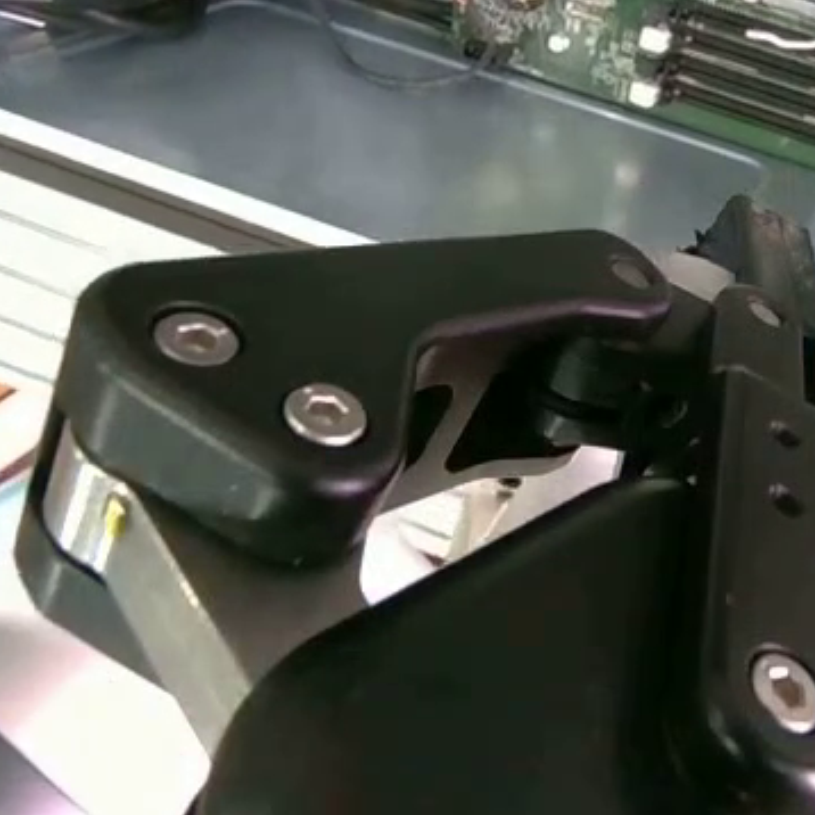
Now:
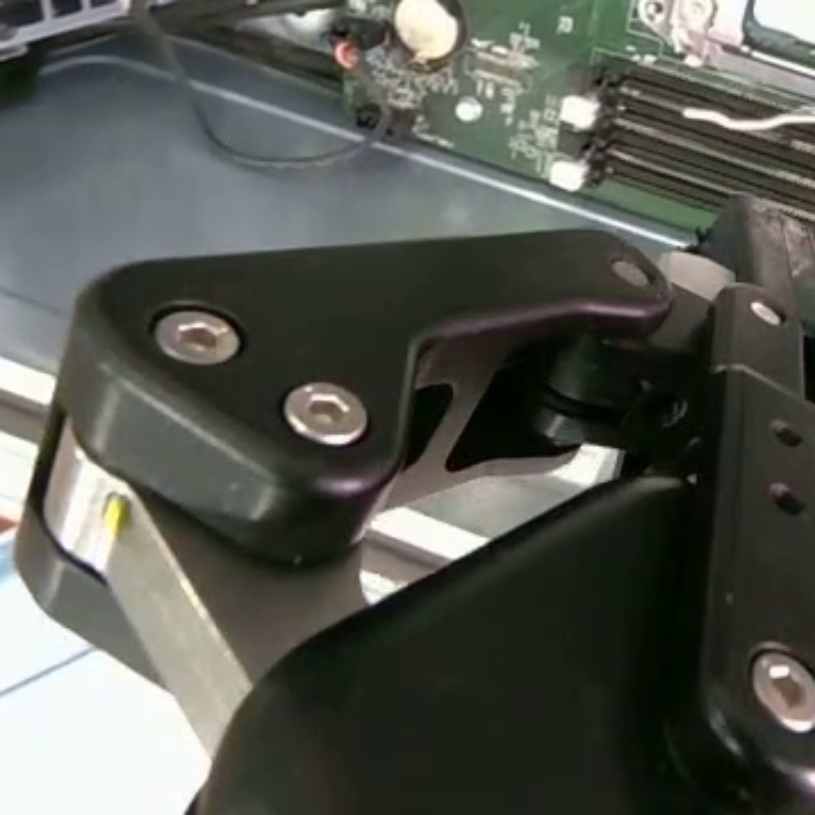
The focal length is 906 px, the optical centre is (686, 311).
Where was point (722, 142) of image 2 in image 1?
[772, 67]
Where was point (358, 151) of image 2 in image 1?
[465, 76]
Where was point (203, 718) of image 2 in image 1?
on the gripper
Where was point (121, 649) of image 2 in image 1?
on the gripper
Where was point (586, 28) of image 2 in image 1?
out of view
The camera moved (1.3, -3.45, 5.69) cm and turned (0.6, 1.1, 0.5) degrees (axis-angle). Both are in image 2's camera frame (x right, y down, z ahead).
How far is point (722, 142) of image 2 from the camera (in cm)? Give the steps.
Same point in image 1: (772, 67)
Lens distortion: small
Without the rotation = (772, 67) rotated by (-0.6, -1.1, -0.5) degrees = (752, 77)
Disparity in y = 77 - 142 = -65 px
Pixels from centre = 77 - 311 = -234 px
Depth = (focal length * move down - pixels from centre * move ahead) / disparity = (906 * (-3.45) - (-234) * 5.69) / (-65) = (-3125.7 - (-1331.46)) / (-65) = -1794.24 / (-65) = 27.6 cm
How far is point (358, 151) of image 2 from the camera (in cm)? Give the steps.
Same point in image 1: (465, 76)
Lens distortion: small
Without the rotation = (465, 76) rotated by (-0.6, -1.1, -0.5) degrees = (445, 87)
Disparity in x = 445 - 358 = 87 px
Pixels from centre = 445 - 686 = -241 px
Depth = (focal length * move right - pixels from centre * move ahead) / disparity = (906 * 1.3 - (-241) * 5.69) / 87 = (1177.8 - (-1371.29)) / 87 = 2549.09 / 87 = 29.3 cm
